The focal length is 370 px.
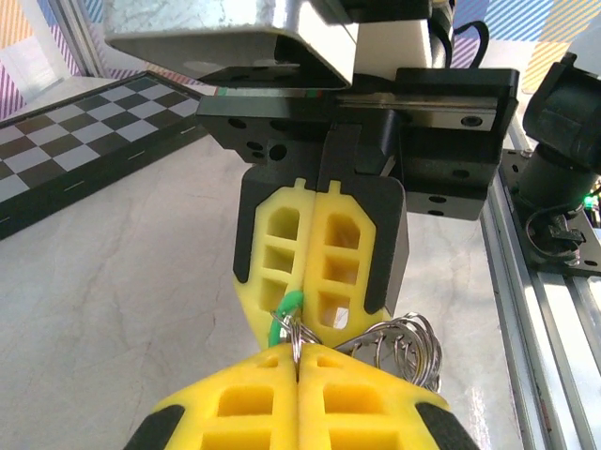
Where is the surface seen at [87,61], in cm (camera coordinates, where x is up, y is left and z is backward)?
(33.2, 41.7, -73.3)

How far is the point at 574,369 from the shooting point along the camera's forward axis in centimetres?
27.5

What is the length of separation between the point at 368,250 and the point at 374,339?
2.6 centimetres

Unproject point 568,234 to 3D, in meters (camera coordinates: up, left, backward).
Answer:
(-0.008, -0.263, -0.351)

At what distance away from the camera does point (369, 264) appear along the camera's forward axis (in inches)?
4.16

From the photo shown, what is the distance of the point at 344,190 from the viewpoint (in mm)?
108

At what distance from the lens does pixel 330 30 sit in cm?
6.5

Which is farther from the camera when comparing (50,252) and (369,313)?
(50,252)

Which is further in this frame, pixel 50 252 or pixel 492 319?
pixel 50 252

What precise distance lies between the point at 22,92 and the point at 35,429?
60.1 cm

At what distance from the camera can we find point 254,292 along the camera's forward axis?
12.0 cm

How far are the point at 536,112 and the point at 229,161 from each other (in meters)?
0.341

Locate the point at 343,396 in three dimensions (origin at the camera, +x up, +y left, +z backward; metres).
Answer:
(-0.034, -0.010, -0.073)

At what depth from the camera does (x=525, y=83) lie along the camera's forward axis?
0.612 metres

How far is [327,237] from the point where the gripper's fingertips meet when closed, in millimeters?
38

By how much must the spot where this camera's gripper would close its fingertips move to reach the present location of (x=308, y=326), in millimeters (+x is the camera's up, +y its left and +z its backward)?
(4, -3, -20)

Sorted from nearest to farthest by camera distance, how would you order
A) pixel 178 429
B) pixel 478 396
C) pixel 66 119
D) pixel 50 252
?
1. pixel 178 429
2. pixel 478 396
3. pixel 50 252
4. pixel 66 119

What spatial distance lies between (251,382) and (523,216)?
39.6 cm

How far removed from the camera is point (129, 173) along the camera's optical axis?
46.3 cm

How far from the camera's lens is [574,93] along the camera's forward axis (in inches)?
12.04

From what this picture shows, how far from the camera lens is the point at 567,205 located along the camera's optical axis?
0.368 meters

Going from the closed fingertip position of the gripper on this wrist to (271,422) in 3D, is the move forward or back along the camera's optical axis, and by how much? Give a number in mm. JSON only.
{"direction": "back", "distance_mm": 33}

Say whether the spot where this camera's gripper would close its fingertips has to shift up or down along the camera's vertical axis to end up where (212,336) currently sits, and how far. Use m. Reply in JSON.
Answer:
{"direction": "down", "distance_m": 0.055}

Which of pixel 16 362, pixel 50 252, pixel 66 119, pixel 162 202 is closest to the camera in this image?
pixel 16 362

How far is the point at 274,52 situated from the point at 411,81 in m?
0.056

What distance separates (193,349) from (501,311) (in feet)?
0.853

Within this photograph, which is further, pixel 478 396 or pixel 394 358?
pixel 478 396
